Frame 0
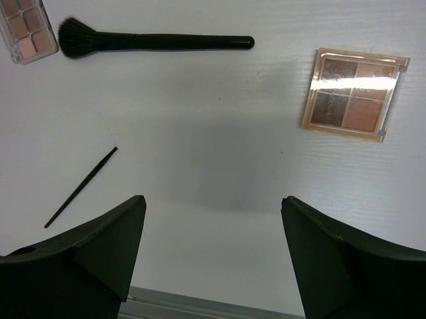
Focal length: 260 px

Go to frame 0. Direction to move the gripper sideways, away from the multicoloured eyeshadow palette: left.
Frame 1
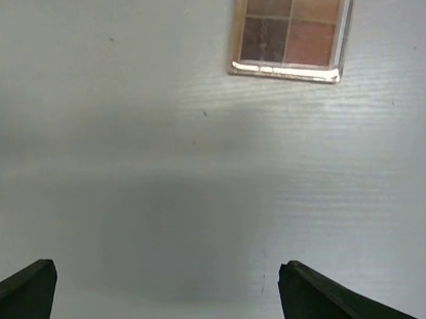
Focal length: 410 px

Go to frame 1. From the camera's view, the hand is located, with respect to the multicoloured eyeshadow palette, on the left.
